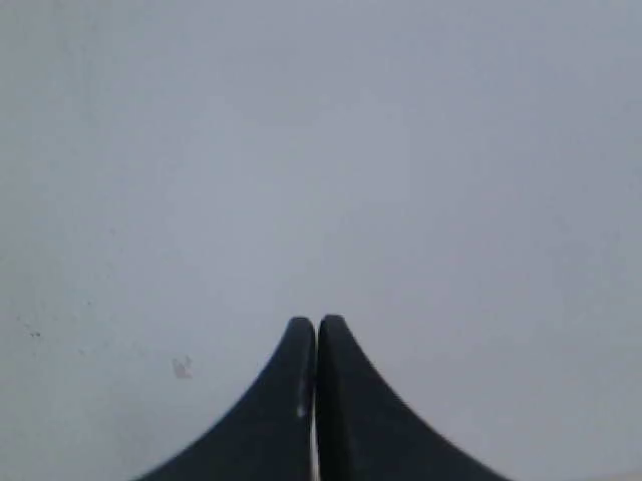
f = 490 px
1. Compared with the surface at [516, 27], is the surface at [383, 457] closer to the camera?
yes
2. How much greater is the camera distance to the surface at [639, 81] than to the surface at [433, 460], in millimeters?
290 mm
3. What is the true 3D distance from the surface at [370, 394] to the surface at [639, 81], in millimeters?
372 mm
